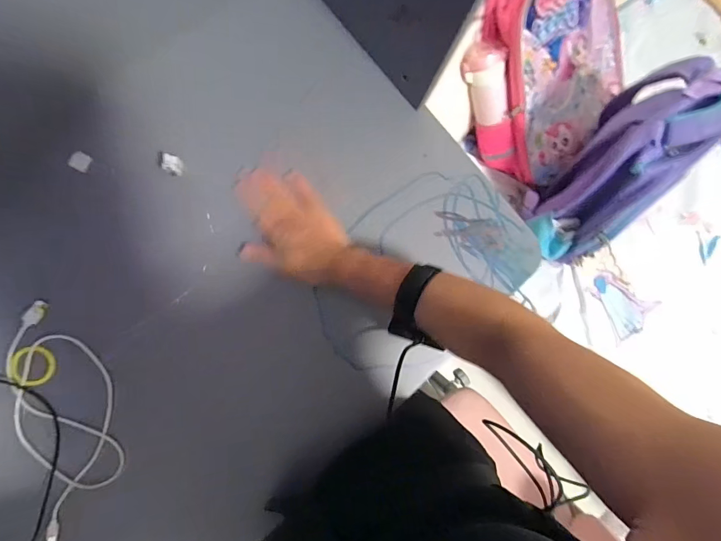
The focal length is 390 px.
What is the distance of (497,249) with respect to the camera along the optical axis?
517 mm

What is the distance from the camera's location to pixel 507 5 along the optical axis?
0.621 meters

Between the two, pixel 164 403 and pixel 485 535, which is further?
pixel 164 403

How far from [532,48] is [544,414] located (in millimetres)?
619

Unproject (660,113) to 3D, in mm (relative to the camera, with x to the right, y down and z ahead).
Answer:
(382, -199, 489)

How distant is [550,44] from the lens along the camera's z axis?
0.675 meters

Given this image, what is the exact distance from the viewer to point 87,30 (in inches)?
16.43

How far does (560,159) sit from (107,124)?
72.2 cm

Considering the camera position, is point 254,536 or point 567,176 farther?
point 567,176

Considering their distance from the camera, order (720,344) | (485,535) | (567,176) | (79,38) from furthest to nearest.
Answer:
(720,344) → (567,176) → (79,38) → (485,535)

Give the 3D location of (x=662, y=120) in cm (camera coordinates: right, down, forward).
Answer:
(38.5, -19.0, 48.8)

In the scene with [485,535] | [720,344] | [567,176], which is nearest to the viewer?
[485,535]

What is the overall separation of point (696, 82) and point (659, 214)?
0.395m

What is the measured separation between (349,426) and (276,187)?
303mm

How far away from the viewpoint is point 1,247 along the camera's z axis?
17.42 inches

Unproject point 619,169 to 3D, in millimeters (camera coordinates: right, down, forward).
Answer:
(368, -143, 545)

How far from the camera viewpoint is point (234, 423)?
47.7 cm

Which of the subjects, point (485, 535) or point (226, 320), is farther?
point (226, 320)

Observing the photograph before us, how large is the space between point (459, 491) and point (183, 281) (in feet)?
1.289

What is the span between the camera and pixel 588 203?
0.609 meters

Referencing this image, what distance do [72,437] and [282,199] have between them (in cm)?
35.3

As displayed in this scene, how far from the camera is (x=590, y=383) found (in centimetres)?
26.9

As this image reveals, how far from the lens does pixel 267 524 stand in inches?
17.79
